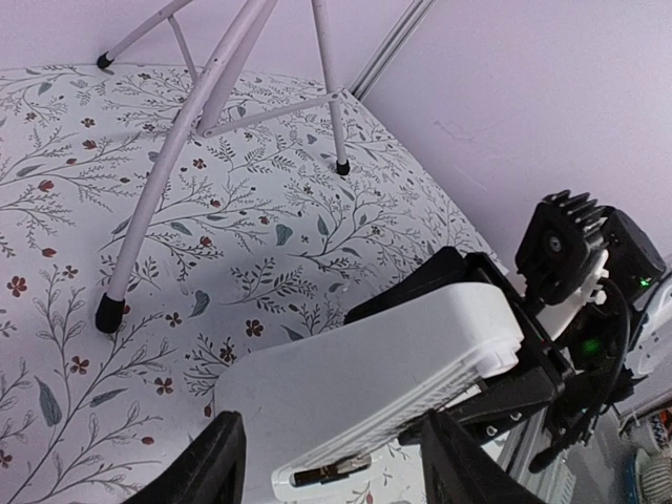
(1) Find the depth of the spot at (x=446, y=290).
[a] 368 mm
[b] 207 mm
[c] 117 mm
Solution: c
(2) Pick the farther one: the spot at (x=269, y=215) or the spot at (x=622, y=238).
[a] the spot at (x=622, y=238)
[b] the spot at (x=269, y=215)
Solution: b
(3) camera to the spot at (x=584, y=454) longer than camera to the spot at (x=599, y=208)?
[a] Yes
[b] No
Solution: a
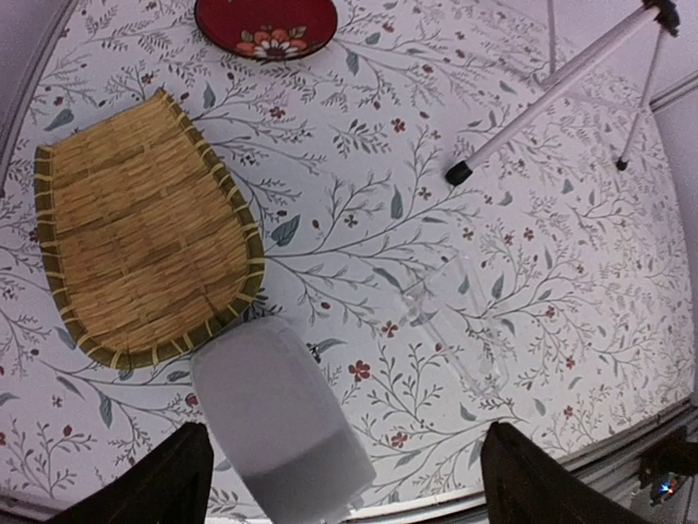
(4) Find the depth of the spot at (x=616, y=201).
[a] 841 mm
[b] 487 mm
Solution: b
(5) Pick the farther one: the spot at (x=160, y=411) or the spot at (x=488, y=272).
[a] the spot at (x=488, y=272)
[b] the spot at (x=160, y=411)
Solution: a
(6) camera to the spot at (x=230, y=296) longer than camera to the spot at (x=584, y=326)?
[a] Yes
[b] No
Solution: b
